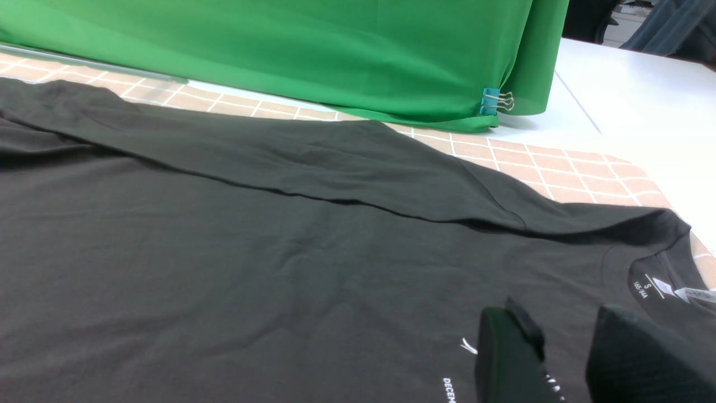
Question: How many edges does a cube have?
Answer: Twelve

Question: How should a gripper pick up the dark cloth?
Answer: Pinch a raised fold or edge and lift gently

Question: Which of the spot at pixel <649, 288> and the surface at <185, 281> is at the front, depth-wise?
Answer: The surface at <185, 281>.

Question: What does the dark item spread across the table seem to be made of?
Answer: Soft fabric

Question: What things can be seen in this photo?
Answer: Dark garment, green cloth, binder clip, tiled-pattern surface, white surface, gripper fingers

